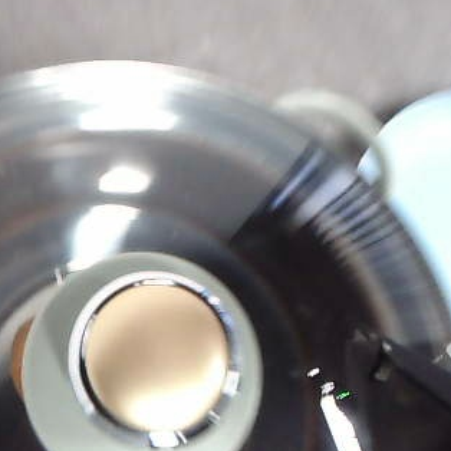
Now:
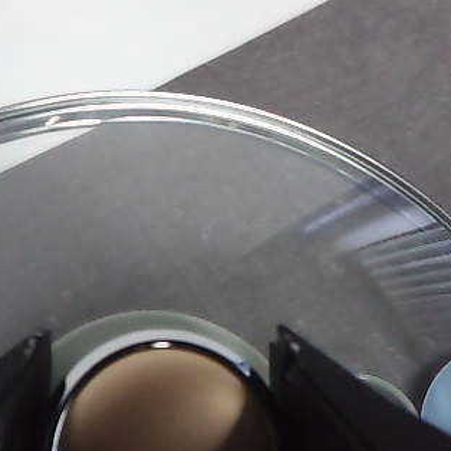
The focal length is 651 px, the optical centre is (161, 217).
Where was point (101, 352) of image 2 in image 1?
moved
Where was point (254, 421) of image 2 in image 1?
moved
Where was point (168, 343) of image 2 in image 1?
moved
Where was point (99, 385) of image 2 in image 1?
moved
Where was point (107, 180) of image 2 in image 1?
out of view
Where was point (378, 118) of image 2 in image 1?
out of view
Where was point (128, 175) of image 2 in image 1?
out of view
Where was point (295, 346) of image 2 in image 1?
on the gripper
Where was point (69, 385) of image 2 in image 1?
moved
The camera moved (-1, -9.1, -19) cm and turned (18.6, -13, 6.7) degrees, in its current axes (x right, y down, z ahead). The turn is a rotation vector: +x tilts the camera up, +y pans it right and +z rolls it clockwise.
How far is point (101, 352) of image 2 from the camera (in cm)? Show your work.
In image 1: it moved, so can't triangulate
Depth ≈ 11.3 cm
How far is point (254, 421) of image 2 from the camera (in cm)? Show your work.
In image 1: it moved, so can't triangulate
Depth ≈ 10.8 cm
